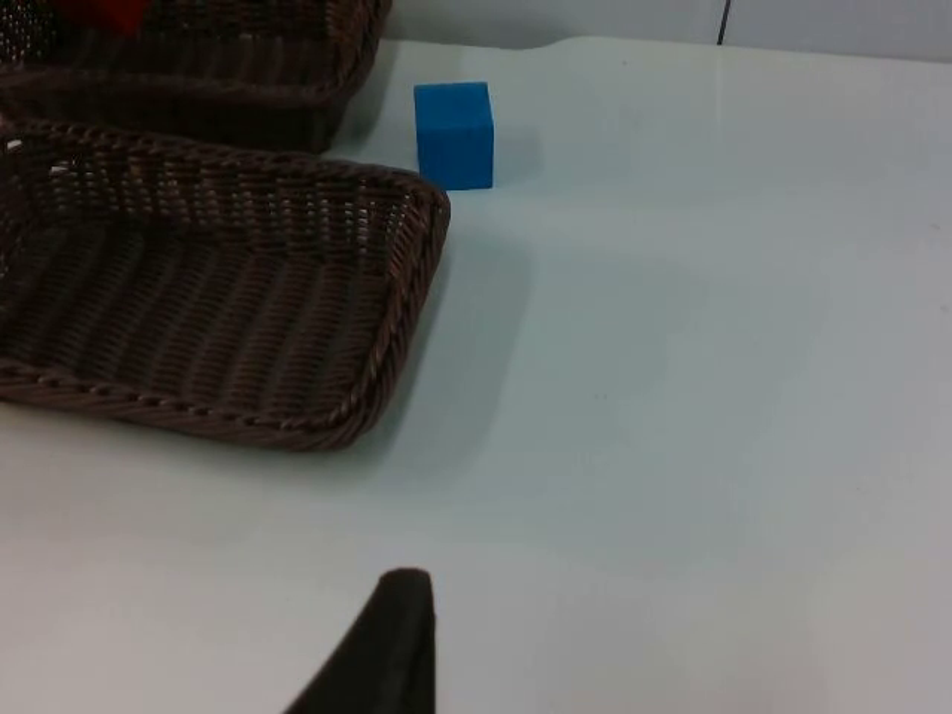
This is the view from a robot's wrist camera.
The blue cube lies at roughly 576 mm from the camera.
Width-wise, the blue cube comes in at 48 mm.
